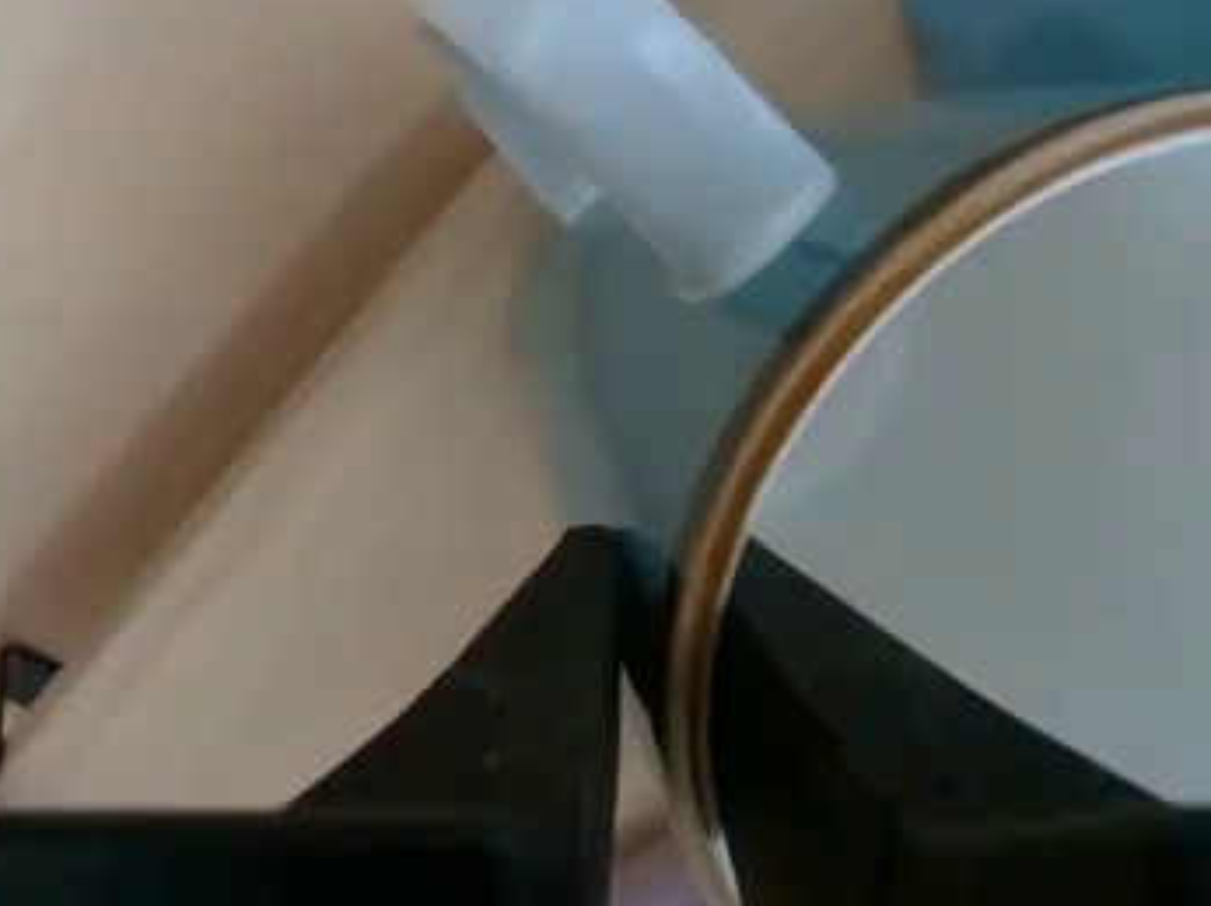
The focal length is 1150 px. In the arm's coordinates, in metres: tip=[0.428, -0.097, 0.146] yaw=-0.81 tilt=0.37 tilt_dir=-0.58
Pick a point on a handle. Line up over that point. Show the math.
Handle: pixel (624, 120)
Where the gripper would land: (411, 328)
Gap right in the picture ≈ -0.005 m, after correcting for the viewing angle (in raw pixels, the point is right of the landing spot)
Gap up in the picture ≈ 0.042 m
Picture right, in the arm's axes = (cos(yaw), sin(yaw)) = (cos(-0.81), sin(-0.81)) = (0.689, -0.724)
Picture up, in the arm's axes = (-sin(yaw), cos(yaw)) = (0.724, 0.689)
Move = gap right × picture right + gap up × picture up = -0.005 × (0.689, -0.724) + 0.042 × (0.724, 0.689) = (0.027, 0.033) m
New position = tip + move = (0.428, -0.097) + (0.027, 0.033) = (0.455, -0.064) m
Distance to move = √(0.027² + 0.033²) = 0.043 m
Already lined up (within 0.02 m)? 0.043 ≥ 0.02, so no
